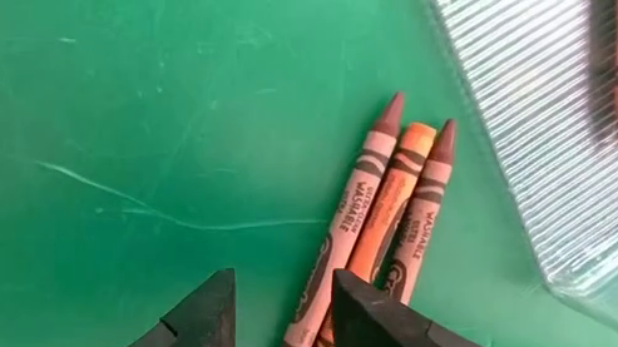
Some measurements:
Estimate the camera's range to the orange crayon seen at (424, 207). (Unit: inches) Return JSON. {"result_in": 4.8}
